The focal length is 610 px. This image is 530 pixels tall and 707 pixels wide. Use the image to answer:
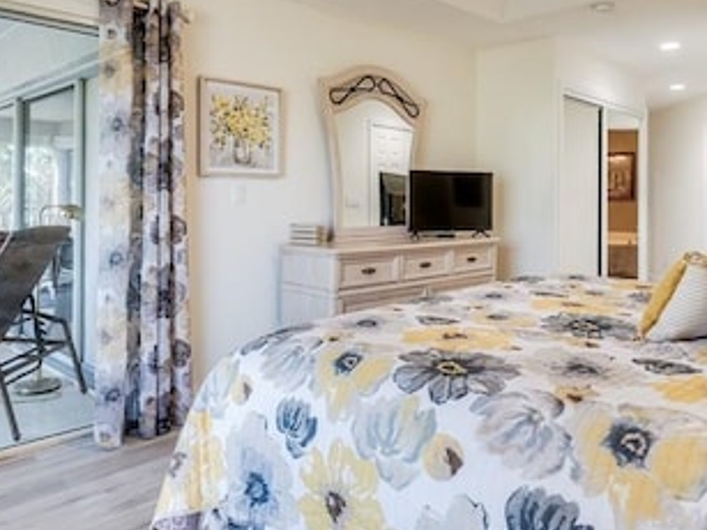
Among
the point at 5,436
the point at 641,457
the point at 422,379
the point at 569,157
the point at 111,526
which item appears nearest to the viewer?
the point at 641,457

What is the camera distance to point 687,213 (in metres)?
6.86

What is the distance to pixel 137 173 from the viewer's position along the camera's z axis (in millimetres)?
2899

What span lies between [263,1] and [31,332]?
217 cm

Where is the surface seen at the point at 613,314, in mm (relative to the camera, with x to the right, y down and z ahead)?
(829, 148, 1920)

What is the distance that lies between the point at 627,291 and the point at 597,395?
1.30 m

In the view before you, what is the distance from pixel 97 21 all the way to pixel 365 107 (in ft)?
5.80

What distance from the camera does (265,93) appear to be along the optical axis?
11.4 feet

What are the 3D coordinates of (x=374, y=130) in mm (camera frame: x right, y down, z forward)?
(146, -934, 4048)

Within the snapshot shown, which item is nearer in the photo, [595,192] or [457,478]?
[457,478]

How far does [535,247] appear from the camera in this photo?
4.60 metres

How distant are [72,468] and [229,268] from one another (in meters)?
1.22

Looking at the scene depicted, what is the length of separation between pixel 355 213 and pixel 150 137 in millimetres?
1501

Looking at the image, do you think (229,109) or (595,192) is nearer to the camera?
(229,109)

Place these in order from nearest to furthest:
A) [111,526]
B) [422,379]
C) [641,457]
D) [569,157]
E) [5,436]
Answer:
[641,457], [422,379], [111,526], [5,436], [569,157]

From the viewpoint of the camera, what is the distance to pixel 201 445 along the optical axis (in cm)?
163

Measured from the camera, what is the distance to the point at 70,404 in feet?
10.6

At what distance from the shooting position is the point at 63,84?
9.88 feet

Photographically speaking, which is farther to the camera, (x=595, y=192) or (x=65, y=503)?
(x=595, y=192)

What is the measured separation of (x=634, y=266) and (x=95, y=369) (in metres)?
5.14

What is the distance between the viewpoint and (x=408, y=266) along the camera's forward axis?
3777 millimetres

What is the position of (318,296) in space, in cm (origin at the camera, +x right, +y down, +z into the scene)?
(-19, 16, 344)

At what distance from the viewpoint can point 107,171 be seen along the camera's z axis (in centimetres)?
283
